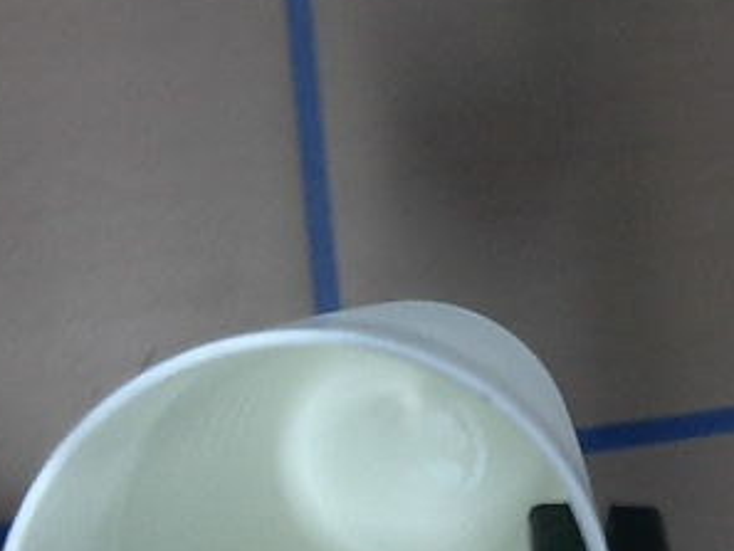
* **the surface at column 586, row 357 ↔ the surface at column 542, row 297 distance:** 1 inch.
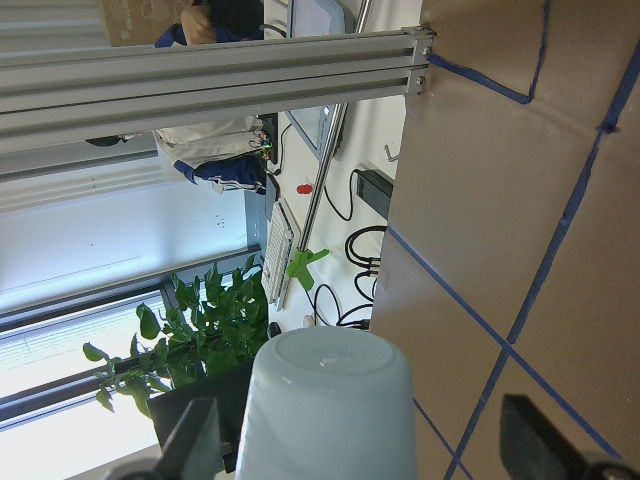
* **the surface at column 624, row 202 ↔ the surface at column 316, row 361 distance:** 12 inches.
